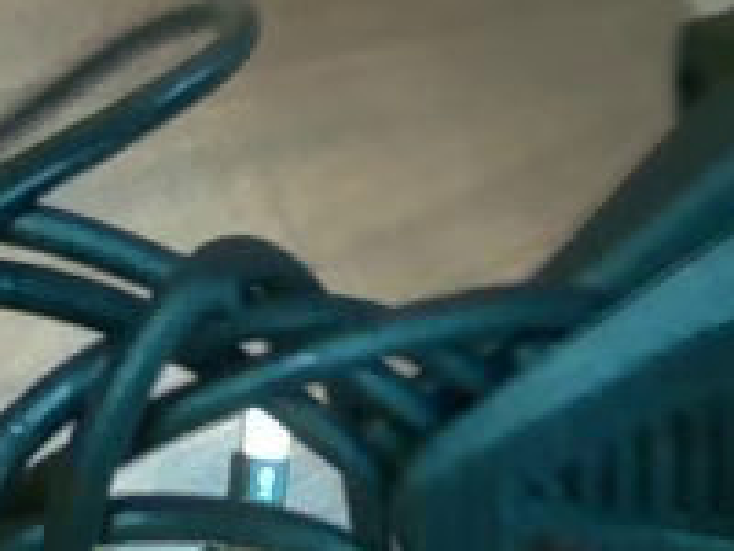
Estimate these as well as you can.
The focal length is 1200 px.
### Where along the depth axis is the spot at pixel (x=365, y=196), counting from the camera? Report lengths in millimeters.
I'd estimate 553 millimeters.

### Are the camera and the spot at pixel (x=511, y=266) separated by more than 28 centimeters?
yes

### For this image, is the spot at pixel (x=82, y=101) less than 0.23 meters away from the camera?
no

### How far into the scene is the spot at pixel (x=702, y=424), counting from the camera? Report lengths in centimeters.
Estimated at 15.1 centimeters.

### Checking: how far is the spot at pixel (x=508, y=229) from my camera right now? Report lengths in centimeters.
Close to 61.1 centimeters.

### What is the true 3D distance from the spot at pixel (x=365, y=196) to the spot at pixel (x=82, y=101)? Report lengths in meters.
The distance is about 0.143 meters.

